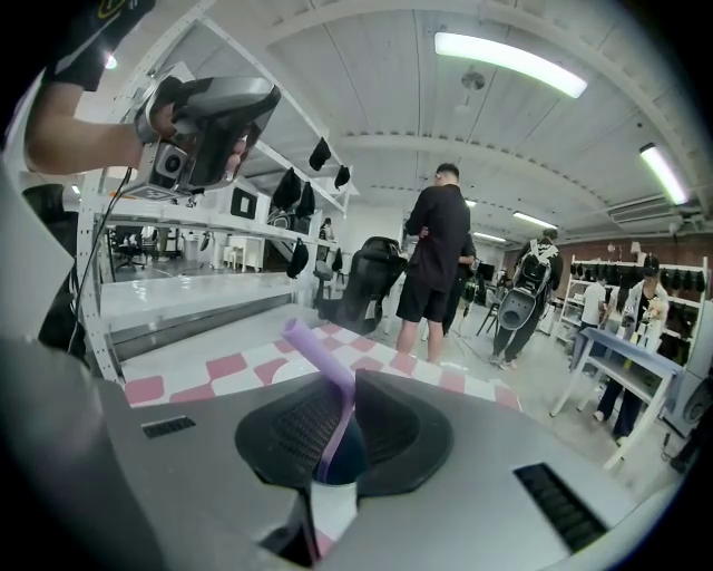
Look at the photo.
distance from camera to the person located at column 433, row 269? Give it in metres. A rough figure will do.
Roughly 1.1 m.
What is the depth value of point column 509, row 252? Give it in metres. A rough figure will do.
Looks like 4.6 m.
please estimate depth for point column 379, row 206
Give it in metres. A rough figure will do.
Point column 379, row 206 sits about 4.9 m away.
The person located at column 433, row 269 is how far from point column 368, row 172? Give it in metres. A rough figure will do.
Close to 3.3 m.
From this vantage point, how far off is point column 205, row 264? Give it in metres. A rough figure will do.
It's 3.0 m away.
